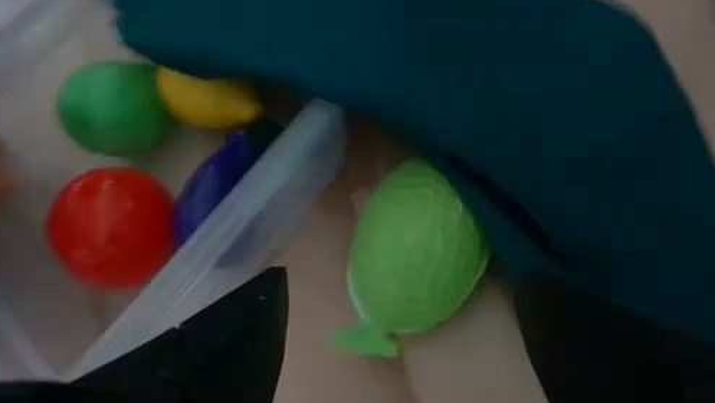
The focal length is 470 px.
What distance separates pixel [435, 288] from the camera? (Unit: cm) -> 15.6
Tell me how far into the scene pixel [49, 42] sits, measured from the camera. (Unit: cm) -> 22.7
What is the range offset of pixel [56, 182] behind pixel [432, 370]? (Unit: cm) -> 8.4
Pixel [272, 138] — depth? (Unit: cm) -> 21.7
